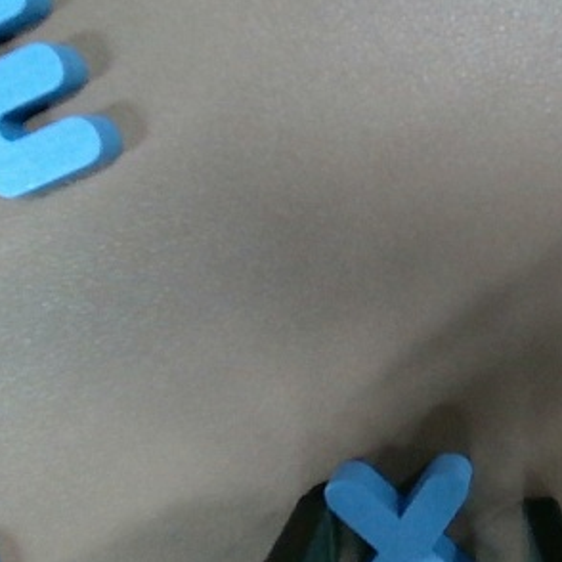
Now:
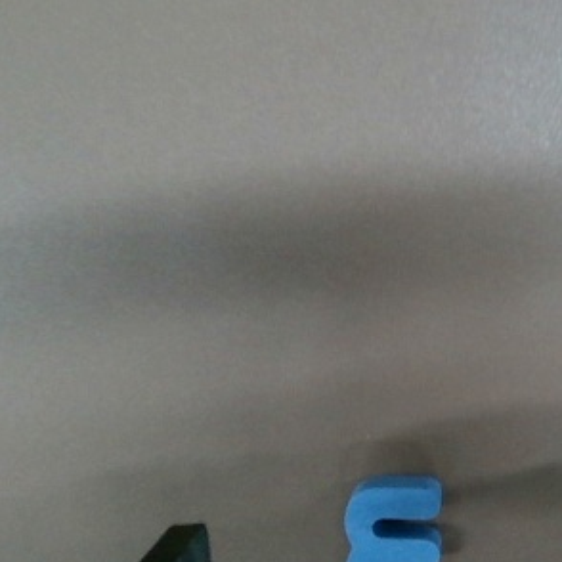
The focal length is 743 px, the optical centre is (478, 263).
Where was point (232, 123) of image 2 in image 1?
out of view
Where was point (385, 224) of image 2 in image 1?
out of view
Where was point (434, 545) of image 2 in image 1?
[49, 49]
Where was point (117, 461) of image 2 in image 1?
out of view
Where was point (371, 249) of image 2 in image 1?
out of view
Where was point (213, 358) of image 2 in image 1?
out of view
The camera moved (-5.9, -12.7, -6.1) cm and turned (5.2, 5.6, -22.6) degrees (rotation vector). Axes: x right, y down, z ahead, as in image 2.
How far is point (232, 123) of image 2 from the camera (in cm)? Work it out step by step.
Match in image 1: out of view, so can't triangulate
Depth by eye ≈ 18.0 cm
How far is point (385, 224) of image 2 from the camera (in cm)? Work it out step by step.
Match in image 1: out of view, so can't triangulate
Depth by eye ≈ 18.3 cm
